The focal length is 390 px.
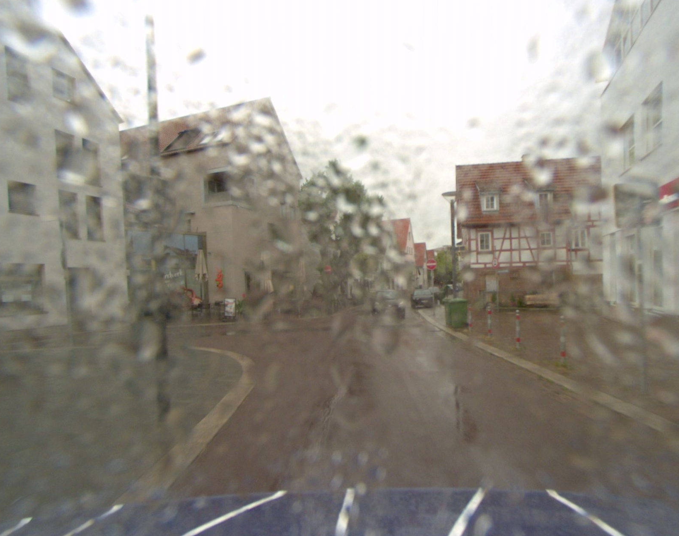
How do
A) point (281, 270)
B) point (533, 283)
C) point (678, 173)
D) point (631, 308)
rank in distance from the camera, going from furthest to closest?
point (281, 270)
point (533, 283)
point (631, 308)
point (678, 173)

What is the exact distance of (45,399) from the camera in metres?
5.99

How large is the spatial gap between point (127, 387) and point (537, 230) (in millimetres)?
25458

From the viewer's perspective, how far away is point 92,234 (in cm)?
2167

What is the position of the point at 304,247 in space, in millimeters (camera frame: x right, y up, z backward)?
(-3454, 1992, -40451)

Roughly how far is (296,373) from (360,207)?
2149 cm

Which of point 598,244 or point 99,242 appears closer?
point 99,242

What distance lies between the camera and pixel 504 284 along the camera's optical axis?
1010 inches

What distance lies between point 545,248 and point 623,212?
22468 mm

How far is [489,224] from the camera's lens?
2551 cm

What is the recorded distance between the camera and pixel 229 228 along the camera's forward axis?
2606 cm

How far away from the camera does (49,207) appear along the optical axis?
19.1 metres

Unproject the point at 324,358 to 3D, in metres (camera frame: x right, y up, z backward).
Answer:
(-0.34, -2.19, -9.27)

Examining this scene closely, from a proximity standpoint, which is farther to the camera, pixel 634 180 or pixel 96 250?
pixel 96 250

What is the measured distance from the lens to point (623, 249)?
1331 cm

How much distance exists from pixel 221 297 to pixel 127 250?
6.26 m

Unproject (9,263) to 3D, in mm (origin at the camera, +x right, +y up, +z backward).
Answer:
(-14199, 153, -17364)

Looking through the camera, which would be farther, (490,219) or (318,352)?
(490,219)

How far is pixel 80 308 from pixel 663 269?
2520 cm

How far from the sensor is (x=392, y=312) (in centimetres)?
1979

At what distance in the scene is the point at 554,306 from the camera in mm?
19908

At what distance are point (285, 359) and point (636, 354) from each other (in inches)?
478

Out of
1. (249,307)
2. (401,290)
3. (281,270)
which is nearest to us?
(249,307)
